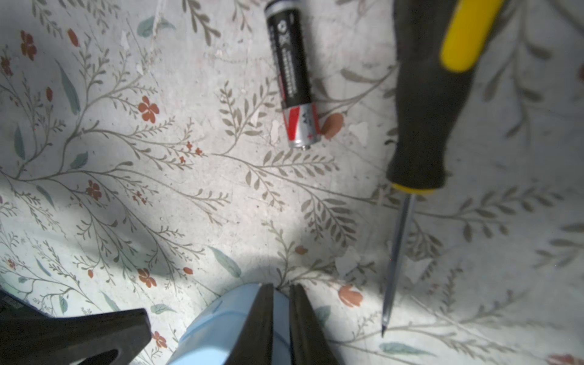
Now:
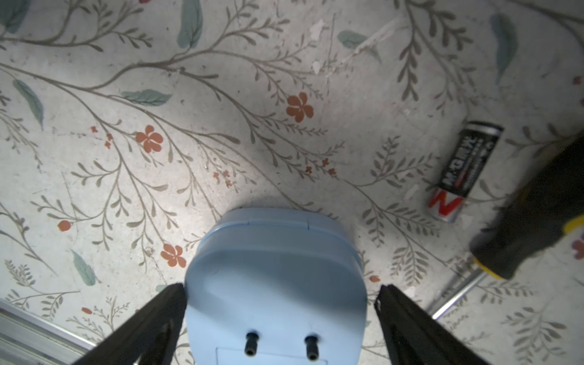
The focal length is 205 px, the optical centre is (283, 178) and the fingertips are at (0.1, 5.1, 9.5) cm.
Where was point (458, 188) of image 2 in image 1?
[286, 98]
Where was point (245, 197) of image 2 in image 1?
[158, 207]
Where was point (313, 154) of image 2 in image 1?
[178, 144]
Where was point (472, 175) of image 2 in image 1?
[289, 74]
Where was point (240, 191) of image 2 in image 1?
[153, 204]
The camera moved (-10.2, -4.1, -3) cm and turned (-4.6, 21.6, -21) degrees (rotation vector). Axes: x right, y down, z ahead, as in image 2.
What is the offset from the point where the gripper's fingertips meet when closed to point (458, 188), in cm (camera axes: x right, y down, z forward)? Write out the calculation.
In image 1: (286, 98)
Lens distortion: small
Without the rotation = (286, 98) rotated by (4.6, -21.6, 21) degrees = (241, 67)
Shift in x = 241 - 458 = -217 px
Pixels from centre = 241 - 283 = -42 px
Depth = (focal length * move right - pixels from centre * move ahead) / shift = (205 * (-10.2) - (-42) * (-3)) / (-217) = (-2091 - 126) / (-217) = -2217 / (-217) = 10.2 cm
Right of the camera = (x - centre x) * depth / focal length = (458 - 283) * 10.2 / 205 = 8.7 cm
Down from the camera = (y - centre y) * depth / focal length = (188 - 178) * 10.2 / 205 = 0.5 cm
From the fingertips = (right, down, depth) - fingertips = (8.7, 0.5, 10.2) - (0.1, 5.1, 9.5) = (8.6, -4.6, 0.7) cm
If I closed now, would that point be between the fingertips? no
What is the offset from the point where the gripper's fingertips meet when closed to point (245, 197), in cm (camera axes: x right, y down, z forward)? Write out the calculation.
In image 1: (158, 207)
Lens distortion: small
Without the rotation = (158, 207) rotated by (4.6, -21.6, 21) degrees = (13, 115)
Shift in x = 13 - 245 = -232 px
Pixels from centre = 13 - 283 = -270 px
Depth = (focal length * move right - pixels from centre * move ahead) / shift = (205 * (-10.2) - (-270) * (-3)) / (-232) = (-2091 - 810) / (-232) = -2901 / (-232) = 12.5 cm
Right of the camera ≈ -2.3 cm
Down from the camera ≈ 1.0 cm
From the fingertips = (right, down, depth) - fingertips = (-2.3, 1.0, 12.5) - (0.1, 5.1, 9.5) = (-2.4, -4.1, 3.0) cm
If I closed now, would that point be between the fingertips? no
